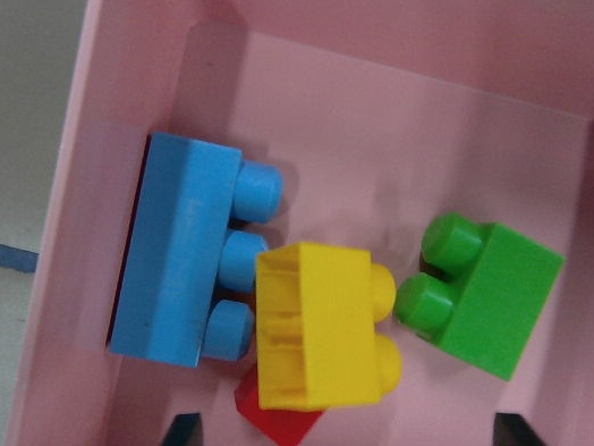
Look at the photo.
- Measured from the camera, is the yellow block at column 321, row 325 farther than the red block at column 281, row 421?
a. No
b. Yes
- a.
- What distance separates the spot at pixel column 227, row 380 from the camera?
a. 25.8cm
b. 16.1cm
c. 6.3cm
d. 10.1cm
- a.
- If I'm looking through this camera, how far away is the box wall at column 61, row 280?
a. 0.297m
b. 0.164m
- b.
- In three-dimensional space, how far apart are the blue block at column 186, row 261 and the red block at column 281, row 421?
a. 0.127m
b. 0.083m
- b.
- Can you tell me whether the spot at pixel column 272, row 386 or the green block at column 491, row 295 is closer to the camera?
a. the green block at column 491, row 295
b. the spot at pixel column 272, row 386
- b.
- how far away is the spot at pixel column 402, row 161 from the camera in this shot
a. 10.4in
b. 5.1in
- a.
